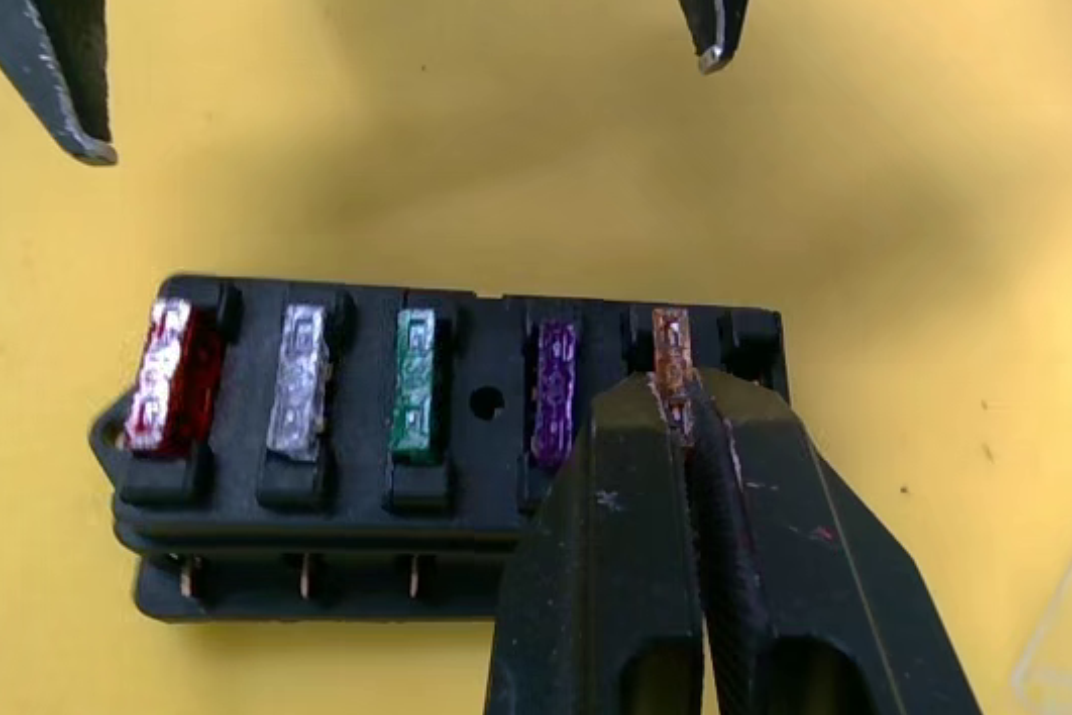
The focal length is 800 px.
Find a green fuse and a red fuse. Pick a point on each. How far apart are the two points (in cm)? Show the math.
Green fuse: pixel (412, 437), depth ~ 10.8 cm
Red fuse: pixel (170, 413), depth ~ 10.3 cm
Offset in the image plane ~ 3.1 cm
Depth offset = 10.8 - 10.3 = 0.5 cm
Distance = sqrt(offset in the image plane**2 + depth offset**2) = sqrt(3.1**2 + 0.5**2) = 3.1 cm
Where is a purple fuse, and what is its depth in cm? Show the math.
Pixel: (556, 342)
Edges: (550, 469), (559, 320)
Apparent span = sqrt((559 - 550)**2 + (469 - 320)**2) = 149 px
Actual span ~ 2.3 cm
Distance from the camera = focal length * actual span / apparent span = 800 * 2.3 / 149 = 12.3 cm
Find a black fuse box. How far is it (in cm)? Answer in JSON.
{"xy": [243, 534], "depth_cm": 10.6}
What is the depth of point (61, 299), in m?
0.137
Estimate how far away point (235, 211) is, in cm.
14.9
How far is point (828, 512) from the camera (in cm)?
6.7
